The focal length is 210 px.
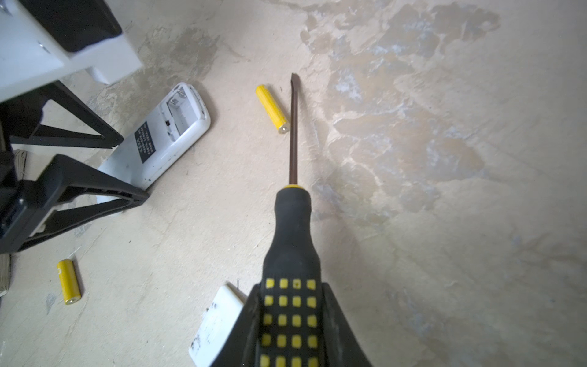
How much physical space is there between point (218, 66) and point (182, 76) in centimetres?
4.7

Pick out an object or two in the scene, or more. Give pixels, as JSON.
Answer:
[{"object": "screwdriver", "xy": [293, 242]}]

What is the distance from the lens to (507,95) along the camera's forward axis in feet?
0.364

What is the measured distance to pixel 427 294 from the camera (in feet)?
0.340

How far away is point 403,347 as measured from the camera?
0.336ft

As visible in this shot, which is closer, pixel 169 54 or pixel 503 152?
pixel 503 152

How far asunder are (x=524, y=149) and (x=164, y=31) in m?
0.346

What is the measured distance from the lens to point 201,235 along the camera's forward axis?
0.531 feet

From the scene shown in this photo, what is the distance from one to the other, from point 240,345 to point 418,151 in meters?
0.123

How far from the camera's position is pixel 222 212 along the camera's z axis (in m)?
0.160

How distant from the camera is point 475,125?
0.371 feet

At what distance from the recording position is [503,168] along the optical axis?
0.105 metres

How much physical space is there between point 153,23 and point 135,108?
0.380ft

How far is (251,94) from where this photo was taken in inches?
6.97

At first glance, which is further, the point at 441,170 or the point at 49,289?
the point at 49,289

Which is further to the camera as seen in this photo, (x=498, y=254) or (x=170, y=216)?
(x=170, y=216)

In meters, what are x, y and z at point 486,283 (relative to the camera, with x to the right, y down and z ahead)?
(0.092, 0.045, 0.097)

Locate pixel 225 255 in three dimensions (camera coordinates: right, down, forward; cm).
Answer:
(-4.7, 5.0, 15.0)
